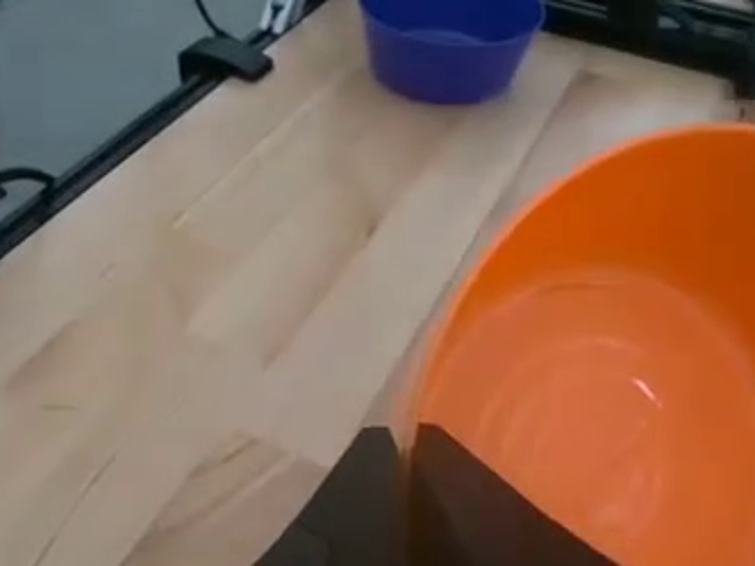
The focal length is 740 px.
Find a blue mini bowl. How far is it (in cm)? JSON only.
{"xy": [453, 17], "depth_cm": 51.5}
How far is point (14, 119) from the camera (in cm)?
200.4
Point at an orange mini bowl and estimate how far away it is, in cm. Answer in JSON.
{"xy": [726, 364], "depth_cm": 15.1}
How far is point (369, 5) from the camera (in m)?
0.48
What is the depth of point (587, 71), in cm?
50.8
